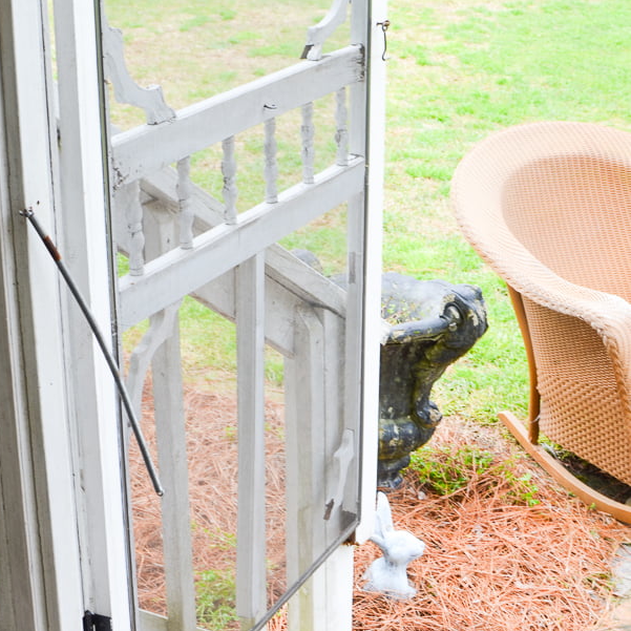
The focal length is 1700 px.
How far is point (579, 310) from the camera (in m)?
4.18
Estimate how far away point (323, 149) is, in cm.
289.3
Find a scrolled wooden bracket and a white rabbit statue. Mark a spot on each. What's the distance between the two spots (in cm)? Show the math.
Scrolled wooden bracket: pixel (337, 4), depth ≈ 281.7 cm
White rabbit statue: pixel (392, 555), depth ≈ 405.1 cm
Offset across the image ≈ 109.1 cm
Depth offset = 405.1 - 281.7 = 123.4 cm
Straight-line distance = √(offset across the image² + depth offset²) = √(109.1² + 123.4²) = 164.7 cm
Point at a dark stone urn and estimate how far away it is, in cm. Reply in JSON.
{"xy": [418, 360], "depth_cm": 436.9}
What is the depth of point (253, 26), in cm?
261.3
